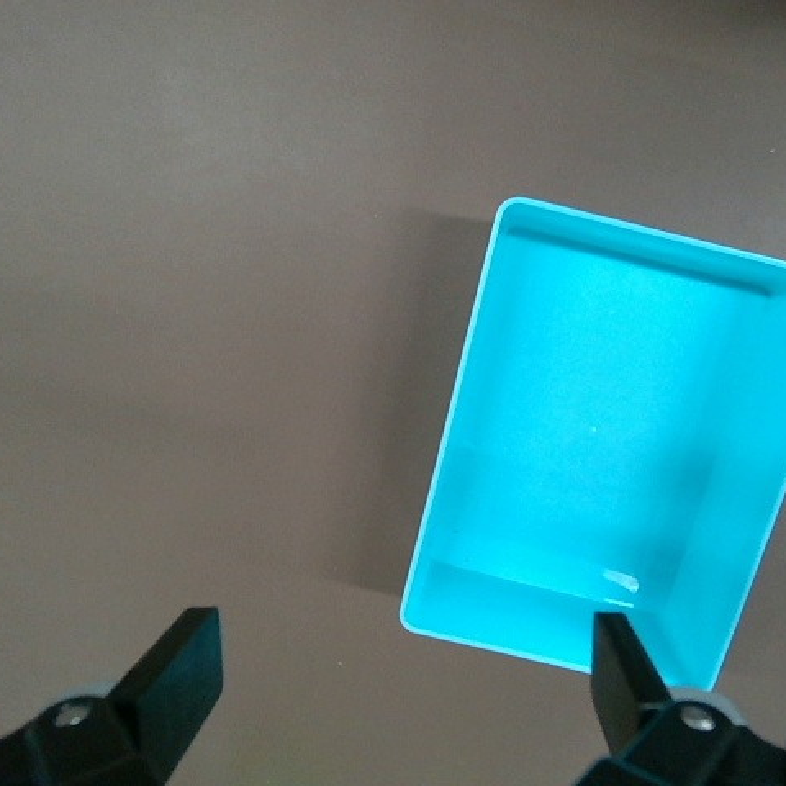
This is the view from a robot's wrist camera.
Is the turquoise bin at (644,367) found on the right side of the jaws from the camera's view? Yes.
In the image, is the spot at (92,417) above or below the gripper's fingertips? Above.
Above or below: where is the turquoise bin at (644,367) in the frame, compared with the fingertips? Above.
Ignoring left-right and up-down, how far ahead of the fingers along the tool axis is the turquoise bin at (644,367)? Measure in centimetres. 36.9
